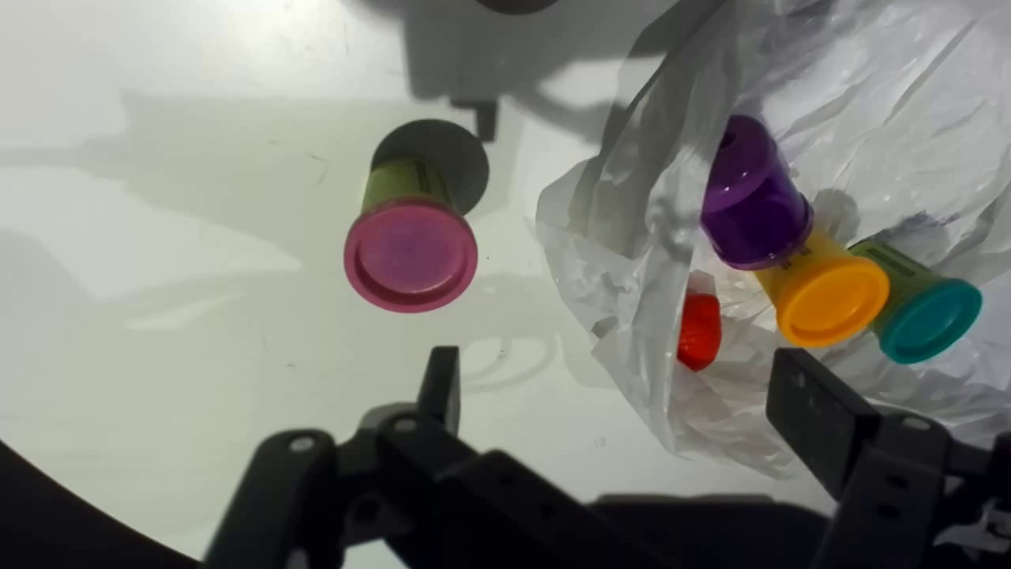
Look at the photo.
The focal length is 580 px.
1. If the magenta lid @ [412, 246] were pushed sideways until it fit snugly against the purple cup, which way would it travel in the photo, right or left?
Right
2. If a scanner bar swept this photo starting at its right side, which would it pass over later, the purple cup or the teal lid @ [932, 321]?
The purple cup
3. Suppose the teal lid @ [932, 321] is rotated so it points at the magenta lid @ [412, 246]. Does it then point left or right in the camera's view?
Left
